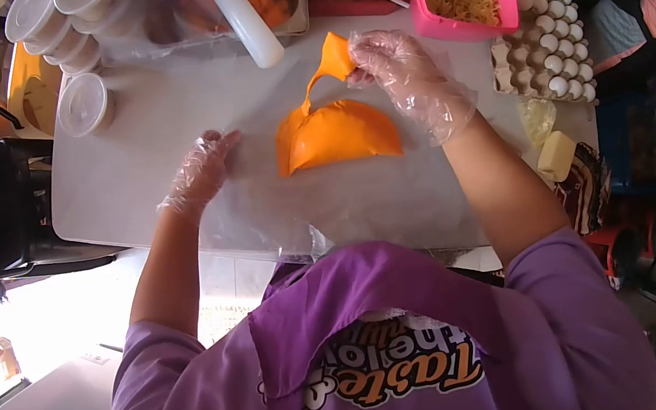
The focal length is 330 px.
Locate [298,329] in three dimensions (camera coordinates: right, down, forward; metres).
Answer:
(-0.023, 0.098, 0.249)

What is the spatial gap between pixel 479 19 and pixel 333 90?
30.1 centimetres

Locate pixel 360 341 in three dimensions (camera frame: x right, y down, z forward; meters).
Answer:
(0.024, 0.108, 0.244)

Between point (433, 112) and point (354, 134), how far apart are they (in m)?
0.231

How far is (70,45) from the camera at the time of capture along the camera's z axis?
14.75 inches

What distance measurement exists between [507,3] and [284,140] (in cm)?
47.2

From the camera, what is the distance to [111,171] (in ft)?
1.753

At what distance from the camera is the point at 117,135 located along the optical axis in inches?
20.33

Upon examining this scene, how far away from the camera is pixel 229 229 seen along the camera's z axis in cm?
53.1

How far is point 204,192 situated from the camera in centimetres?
46.3

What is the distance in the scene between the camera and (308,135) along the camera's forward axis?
528 millimetres

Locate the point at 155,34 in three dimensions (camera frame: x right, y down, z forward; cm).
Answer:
(-24.5, -23.1, 37.4)

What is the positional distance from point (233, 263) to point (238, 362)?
1065 mm

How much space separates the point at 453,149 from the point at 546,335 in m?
0.211

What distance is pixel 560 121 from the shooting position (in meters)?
0.567

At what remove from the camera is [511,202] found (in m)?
0.309

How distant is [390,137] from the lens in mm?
528
